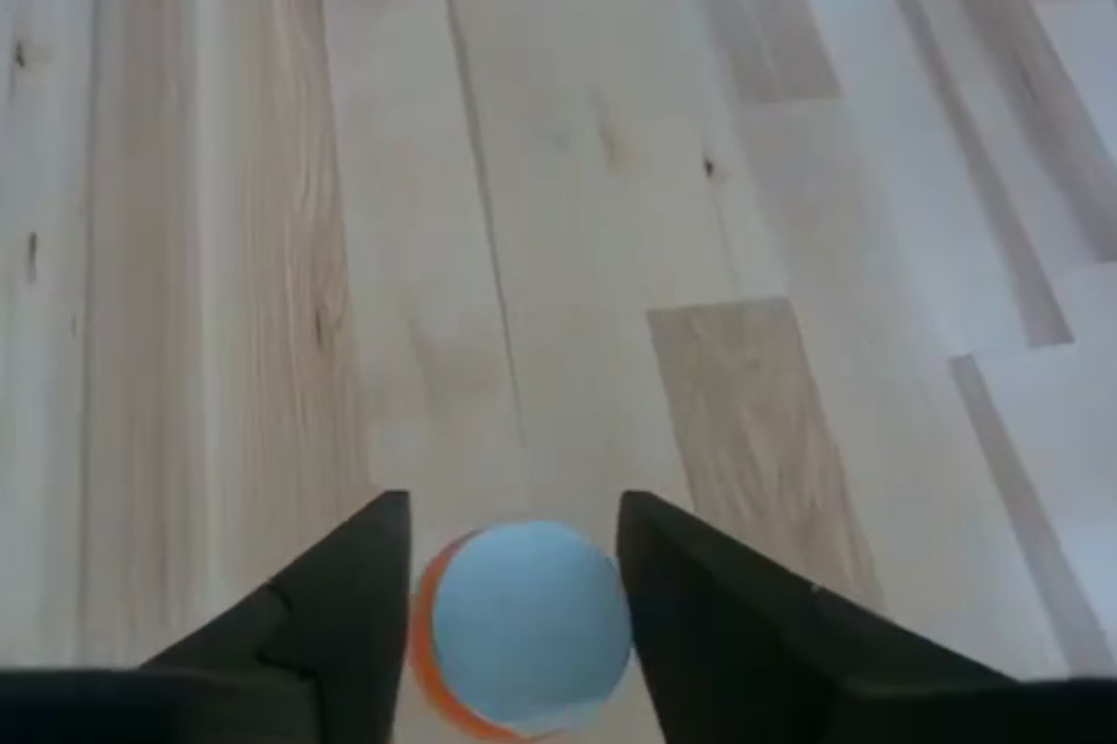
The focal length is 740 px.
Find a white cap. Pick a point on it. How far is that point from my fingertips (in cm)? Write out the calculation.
Where the fingertips would meet: pixel (530, 520), depth ≈ 11.0 cm
White cap: pixel (524, 626), depth ≈ 9.5 cm
Forward = object depth - fingertip depth = 9.5 - 11.0 = -1.5 cm
Right of the fingertips ≈ -0.2 cm
Down from the fingertips ≈ 1.1 cm
Total distance = sqrt(forward^2 + right^2 + down^2) = sqrt((-1.5)^2 + (-0.2)^2 + 1.1^2) = 1.9 cm
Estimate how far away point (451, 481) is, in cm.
20.3
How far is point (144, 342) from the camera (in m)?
0.212
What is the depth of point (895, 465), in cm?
21.0
